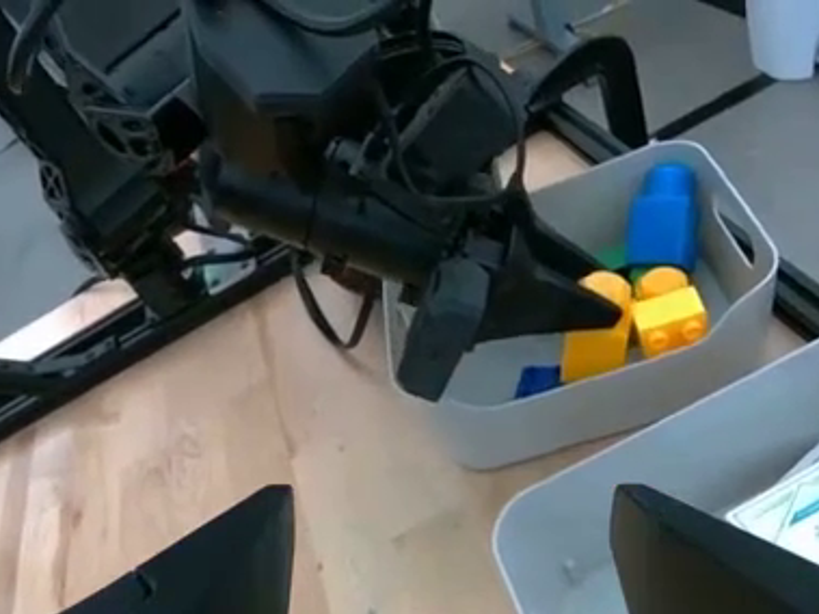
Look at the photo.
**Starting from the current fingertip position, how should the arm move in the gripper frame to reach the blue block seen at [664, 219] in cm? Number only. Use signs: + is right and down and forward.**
[14.4, -1.0, 30.1]

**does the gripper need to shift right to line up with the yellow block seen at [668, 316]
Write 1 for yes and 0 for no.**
1

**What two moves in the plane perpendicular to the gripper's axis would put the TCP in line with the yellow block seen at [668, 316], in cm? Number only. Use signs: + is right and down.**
[12.8, 2.9]

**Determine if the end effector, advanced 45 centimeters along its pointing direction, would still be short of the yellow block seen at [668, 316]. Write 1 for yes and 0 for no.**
0

